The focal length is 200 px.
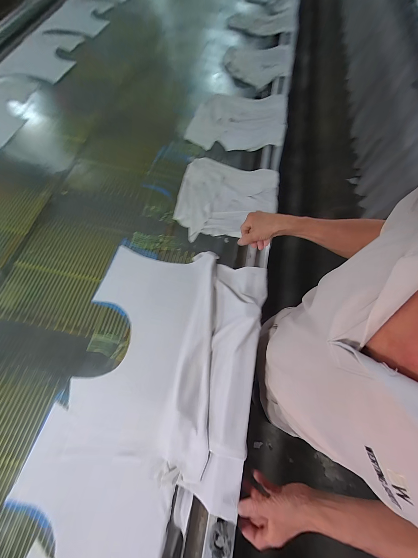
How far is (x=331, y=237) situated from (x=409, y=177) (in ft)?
4.50

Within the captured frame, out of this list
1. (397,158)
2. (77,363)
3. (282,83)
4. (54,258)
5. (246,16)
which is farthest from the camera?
(397,158)

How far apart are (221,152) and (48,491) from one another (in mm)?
984

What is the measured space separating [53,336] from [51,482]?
0.913 feet

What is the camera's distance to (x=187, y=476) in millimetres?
396

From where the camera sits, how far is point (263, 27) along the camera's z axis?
1.15m

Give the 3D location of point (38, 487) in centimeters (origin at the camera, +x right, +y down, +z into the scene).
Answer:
(-32.3, 39.4, 38.9)

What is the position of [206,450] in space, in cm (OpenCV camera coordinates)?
(-0.4, 34.1, 40.8)

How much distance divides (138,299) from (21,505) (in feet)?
1.41

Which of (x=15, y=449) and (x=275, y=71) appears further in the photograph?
(x=275, y=71)

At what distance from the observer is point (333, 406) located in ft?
0.71

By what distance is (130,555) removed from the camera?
36.5 centimetres

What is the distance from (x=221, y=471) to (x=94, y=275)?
52.2cm

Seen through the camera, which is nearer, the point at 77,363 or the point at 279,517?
the point at 279,517

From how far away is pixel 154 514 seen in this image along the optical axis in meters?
0.38

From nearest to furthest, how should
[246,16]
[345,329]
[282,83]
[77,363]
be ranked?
[345,329]
[77,363]
[282,83]
[246,16]

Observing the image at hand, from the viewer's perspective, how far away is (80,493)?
384mm

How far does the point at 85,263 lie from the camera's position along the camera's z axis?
1.828 ft

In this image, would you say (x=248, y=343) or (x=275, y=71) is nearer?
(x=248, y=343)

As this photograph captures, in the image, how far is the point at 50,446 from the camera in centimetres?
40.6

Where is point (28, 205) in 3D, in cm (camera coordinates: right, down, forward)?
(-54.6, -22.1, 61.9)

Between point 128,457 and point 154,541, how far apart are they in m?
0.14

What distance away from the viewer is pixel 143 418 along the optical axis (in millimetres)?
429
